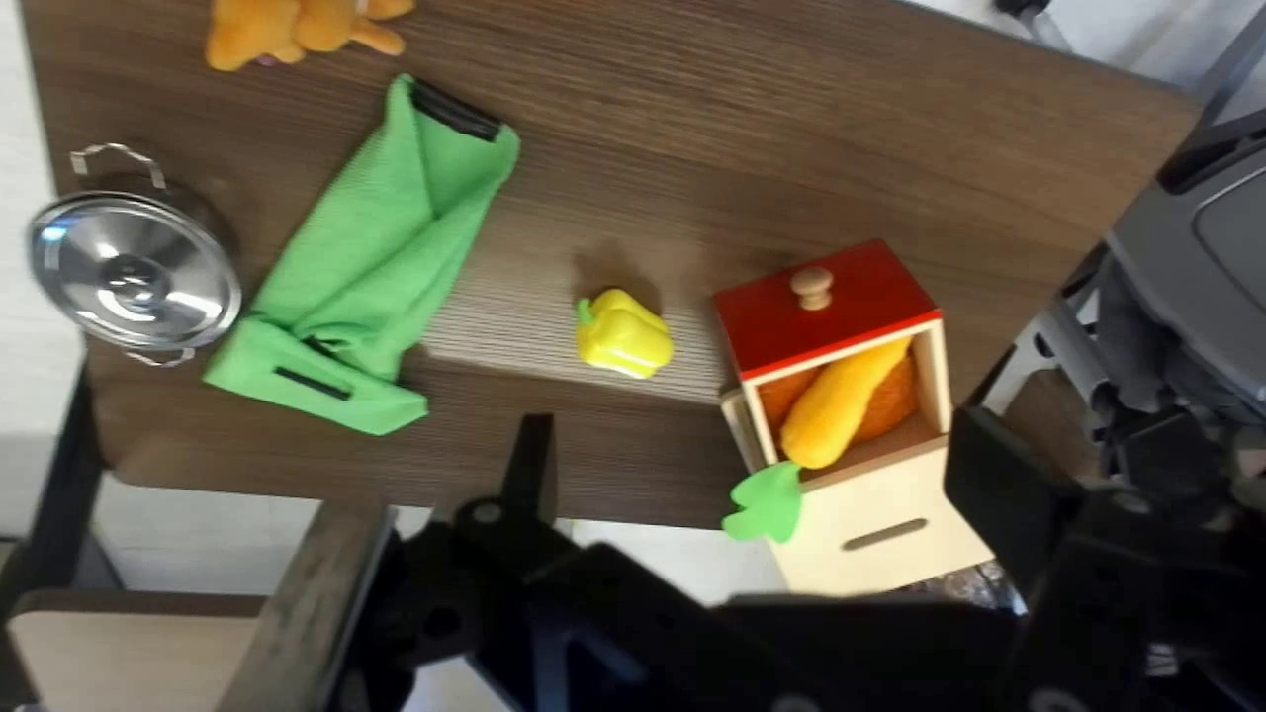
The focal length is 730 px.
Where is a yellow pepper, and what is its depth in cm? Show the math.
Position in the image: (621, 332)
Edges: (579, 319), (672, 346)
Size in pixels = sqrt((672 - 579)^2 + (346 - 319)^2) = 97 px
Physical size ≈ 6.3 cm
Depth = focal length * physical size / size in pixels = 730 * 6.3 / 97 = 47.4 cm
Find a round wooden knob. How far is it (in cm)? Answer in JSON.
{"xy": [811, 280], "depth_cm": 45.0}
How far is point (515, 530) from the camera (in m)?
0.11
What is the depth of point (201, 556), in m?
1.66
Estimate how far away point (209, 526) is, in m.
1.60
